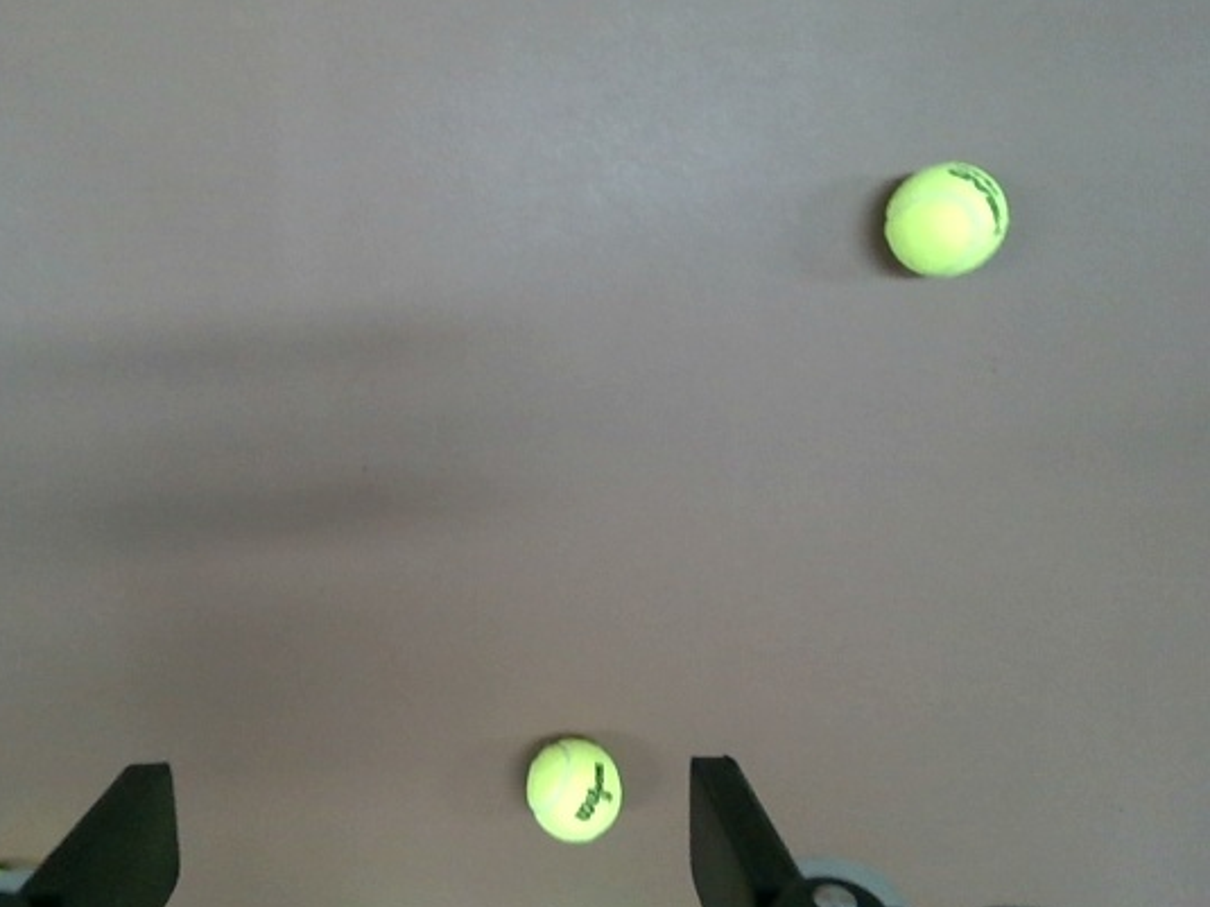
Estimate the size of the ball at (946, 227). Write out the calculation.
Physical span ≈ 6.6 cm
Edges: (946, 163), (946, 277)
Span in the image = 277 - 163 = 114 px
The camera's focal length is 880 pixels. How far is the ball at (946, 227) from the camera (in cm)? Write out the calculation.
Distance from the camera = focal length × physical span / span in the image = 880 × 6.6 / 114 = 50.9 cm
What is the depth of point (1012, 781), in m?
0.666
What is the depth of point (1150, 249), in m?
0.563
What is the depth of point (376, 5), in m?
0.525
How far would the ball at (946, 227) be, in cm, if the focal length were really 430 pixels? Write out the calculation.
Distance from the camera = focal length × physical span / span in the image = 430 × 6.6 / 114 = 24.9 cm
